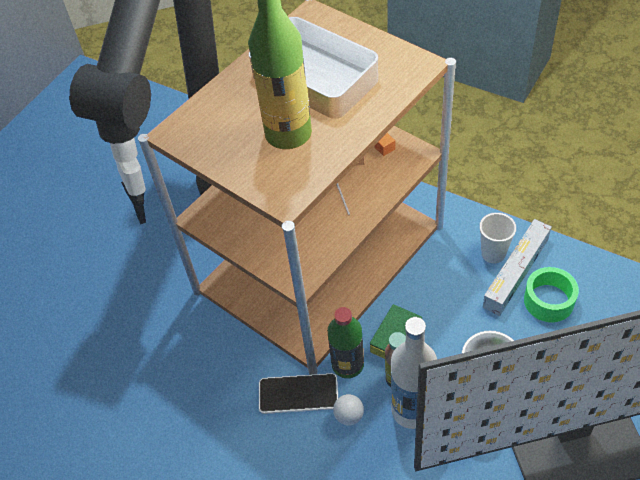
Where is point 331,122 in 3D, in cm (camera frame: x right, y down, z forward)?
(1.8, -18.8, 133.4)

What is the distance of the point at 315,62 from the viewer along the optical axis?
1416mm

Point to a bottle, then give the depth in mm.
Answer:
(408, 372), 1348 mm

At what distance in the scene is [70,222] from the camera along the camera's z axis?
1850 millimetres

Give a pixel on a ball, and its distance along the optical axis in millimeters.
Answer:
(348,409), 1479 millimeters

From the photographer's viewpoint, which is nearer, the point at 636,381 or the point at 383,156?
the point at 636,381

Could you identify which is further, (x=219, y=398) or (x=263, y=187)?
(x=219, y=398)

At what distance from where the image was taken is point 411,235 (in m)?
1.74

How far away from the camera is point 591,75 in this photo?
3.32 m

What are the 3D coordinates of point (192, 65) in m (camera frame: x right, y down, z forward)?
(-0.243, -0.333, 1.590)

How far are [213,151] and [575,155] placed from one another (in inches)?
82.33

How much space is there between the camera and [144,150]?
4.452 ft

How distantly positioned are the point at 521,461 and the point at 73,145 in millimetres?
1246

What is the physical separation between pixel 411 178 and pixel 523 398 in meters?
0.48

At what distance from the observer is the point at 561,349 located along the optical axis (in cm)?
113.6

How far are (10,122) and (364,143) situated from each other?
1130mm

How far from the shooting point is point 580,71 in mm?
3336

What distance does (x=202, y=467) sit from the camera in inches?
58.68

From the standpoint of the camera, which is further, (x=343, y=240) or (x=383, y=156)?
(x=383, y=156)
